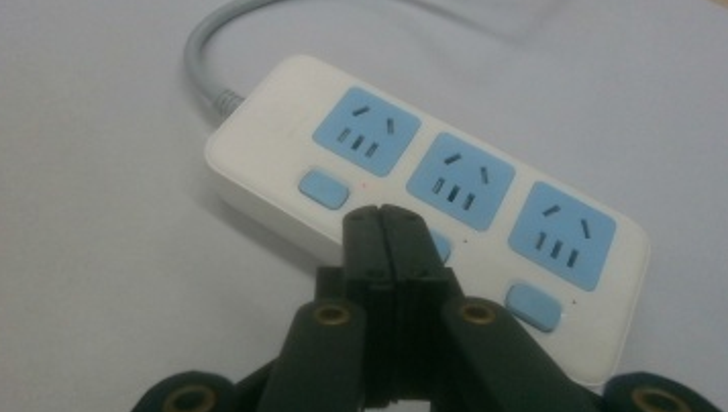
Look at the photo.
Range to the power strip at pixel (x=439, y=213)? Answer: Roughly 16.6 cm.
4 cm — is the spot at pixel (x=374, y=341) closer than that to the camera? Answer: No.
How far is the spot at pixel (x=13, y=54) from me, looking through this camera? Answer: Roughly 21.2 cm.
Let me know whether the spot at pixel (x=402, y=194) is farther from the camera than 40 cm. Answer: No.
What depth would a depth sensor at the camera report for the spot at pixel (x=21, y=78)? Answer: Roughly 20.6 cm.
